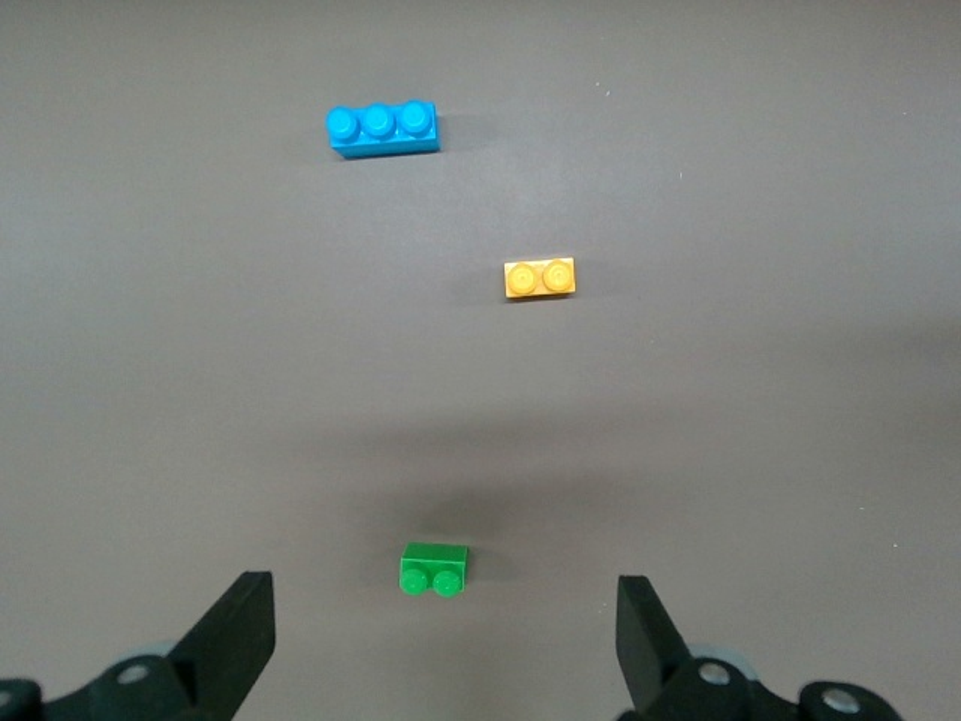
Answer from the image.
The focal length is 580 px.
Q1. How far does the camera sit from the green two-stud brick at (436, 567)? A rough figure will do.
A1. Around 570 mm.

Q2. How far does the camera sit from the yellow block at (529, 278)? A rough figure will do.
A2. Around 521 mm.

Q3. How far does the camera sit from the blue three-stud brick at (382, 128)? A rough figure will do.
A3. Around 500 mm.

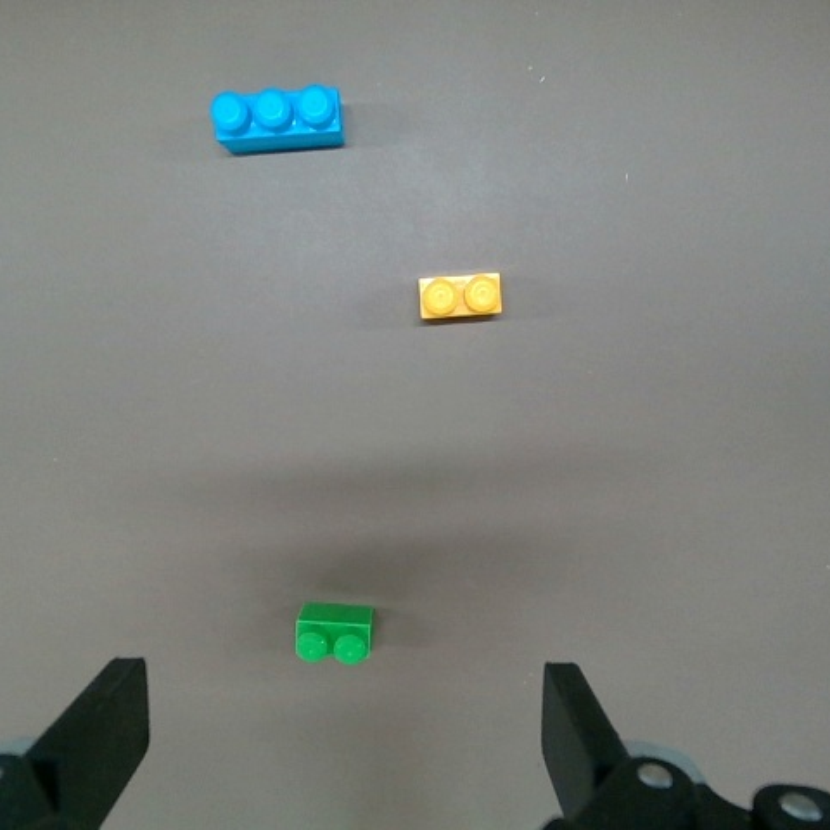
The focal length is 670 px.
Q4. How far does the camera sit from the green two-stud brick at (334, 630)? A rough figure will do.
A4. Around 571 mm.

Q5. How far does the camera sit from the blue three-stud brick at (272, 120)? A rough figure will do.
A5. Around 489 mm.

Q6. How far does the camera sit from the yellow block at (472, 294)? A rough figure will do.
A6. Around 515 mm.

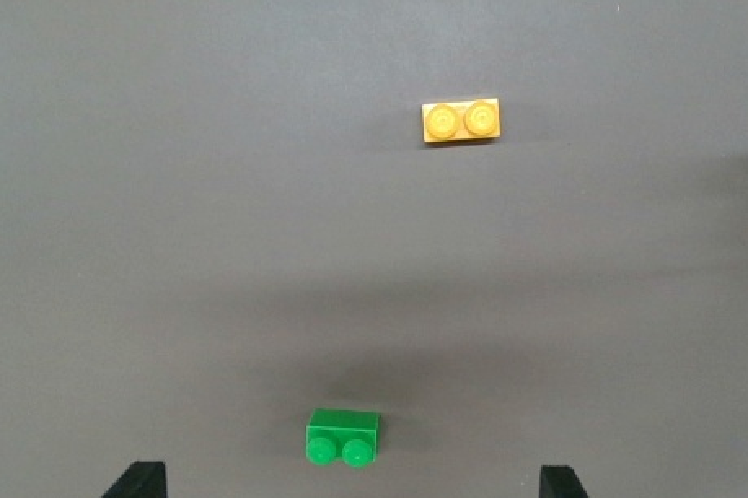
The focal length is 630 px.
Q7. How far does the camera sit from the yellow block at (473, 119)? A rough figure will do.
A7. Around 515 mm.

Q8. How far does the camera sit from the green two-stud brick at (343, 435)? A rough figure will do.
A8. Around 571 mm.

